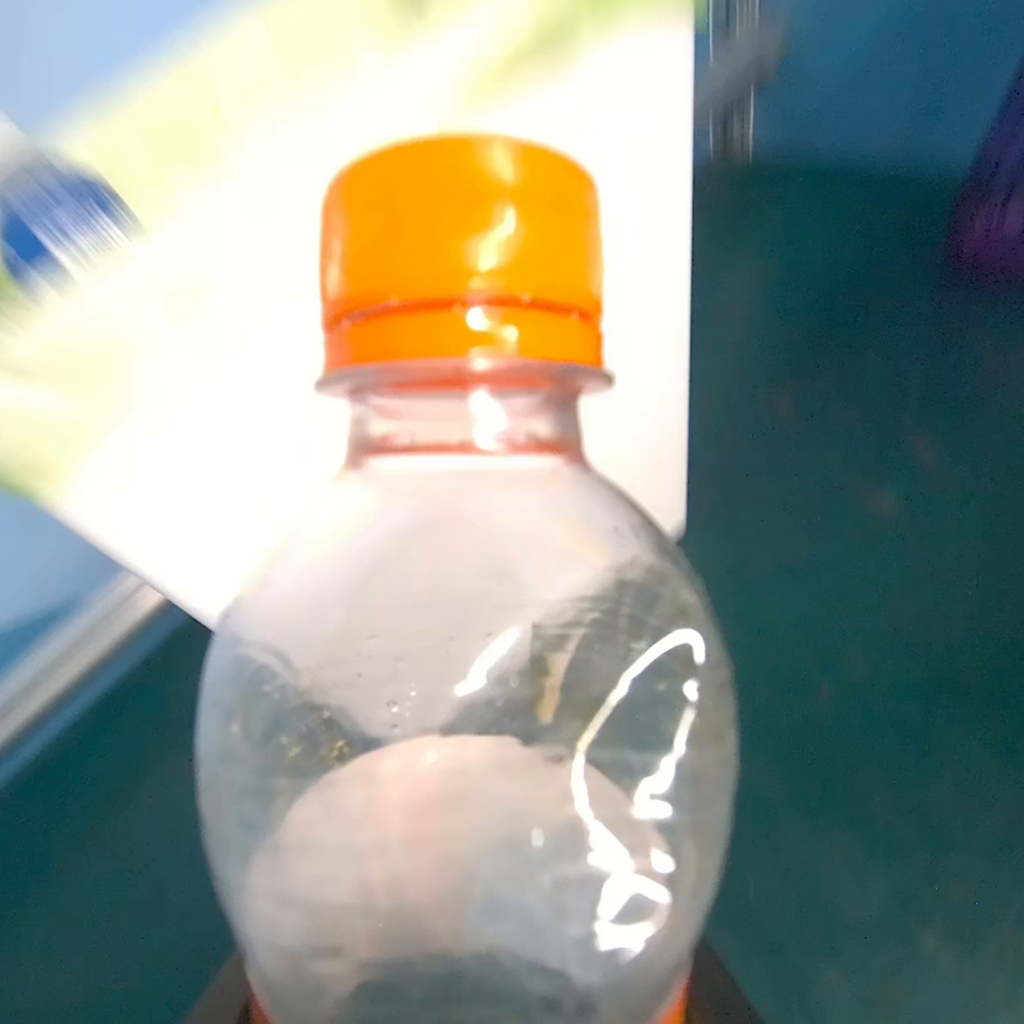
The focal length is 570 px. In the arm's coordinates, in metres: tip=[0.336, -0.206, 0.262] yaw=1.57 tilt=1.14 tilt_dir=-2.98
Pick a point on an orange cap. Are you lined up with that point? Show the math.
Orange cap: at (462, 240)
Where the gripper would land if lowered straight down: (621, 963)
Gap right in the image ≈ 0.028 m (measured in the arm's xy plane; from this camera angle, the point appears left of the landing spot)
Gap up in the image ≈ 0.040 m
Image right, in the arm's axes = (cos(yaw), sin(yaw)) = (cos(1.57), sin(1.57)) = (0.001, 1.000)
Image up, in the arm's axes = (-sin(yaw), cos(yaw)) = (-1.000, 0.001)
Move = gap right * image right + gap up * image up = 0.028 * (0.001, 1.000) + 0.040 * (-1.000, 0.001) = (-0.040, 0.028) m
New position = tip + move = (0.336, -0.206) + (-0.040, 0.028) = (0.296, -0.178) m
Length of the move = sqrt((-0.040)^2 + 0.028^2) = 0.049 m
Lined up (within 0.02 m)? 0.049 >= 0.02, so no
